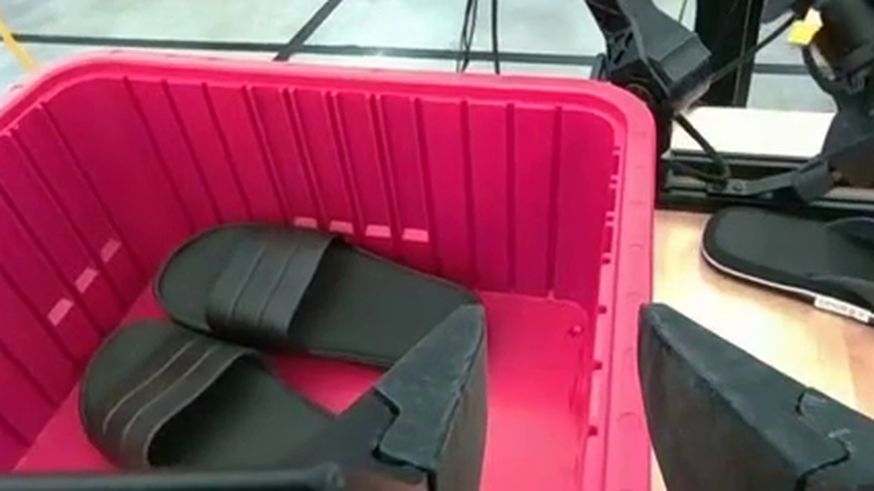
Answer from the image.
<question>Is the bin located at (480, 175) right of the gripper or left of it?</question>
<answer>Left</answer>
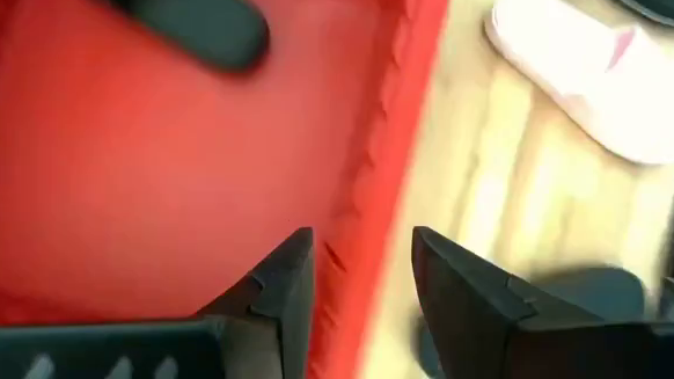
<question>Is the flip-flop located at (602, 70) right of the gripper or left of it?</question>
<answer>Right</answer>
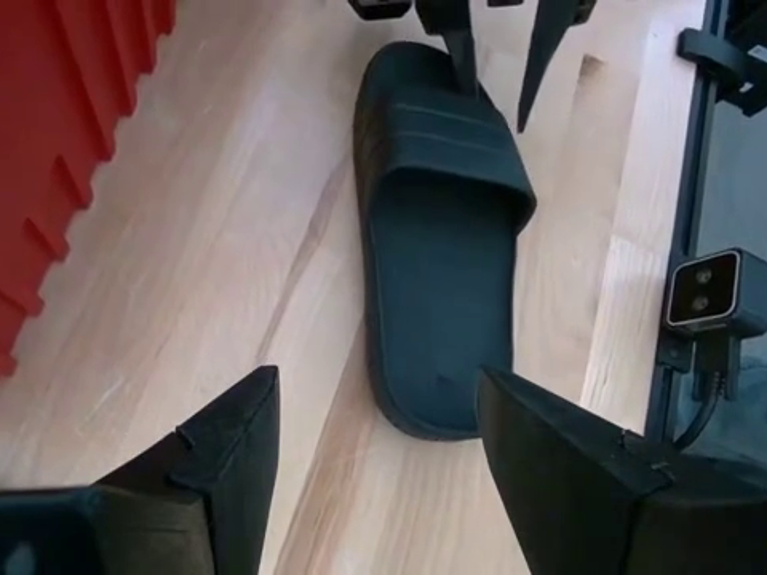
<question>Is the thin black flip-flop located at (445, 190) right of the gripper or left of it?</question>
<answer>Right</answer>
